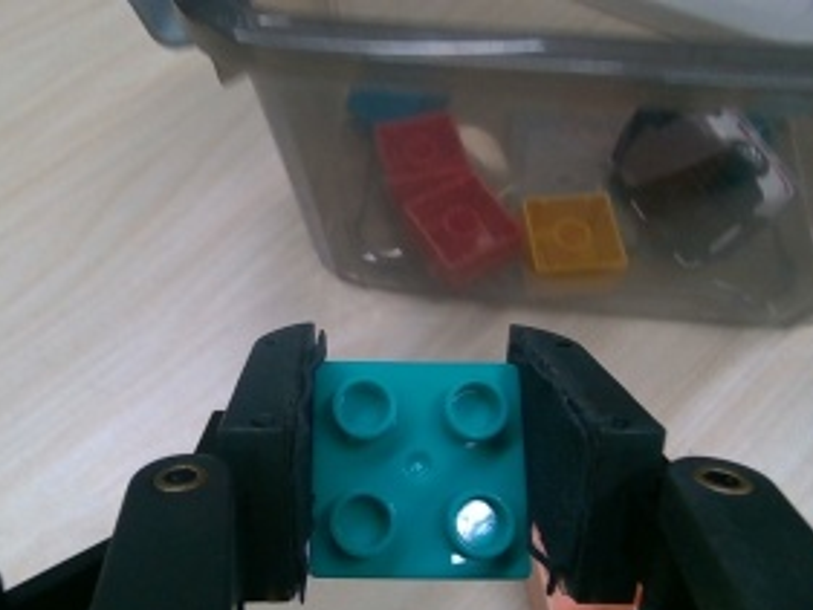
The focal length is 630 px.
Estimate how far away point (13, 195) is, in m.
0.279
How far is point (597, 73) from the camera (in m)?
0.117
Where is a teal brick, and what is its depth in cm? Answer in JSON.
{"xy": [420, 507], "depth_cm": 9.5}
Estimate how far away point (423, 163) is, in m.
0.165
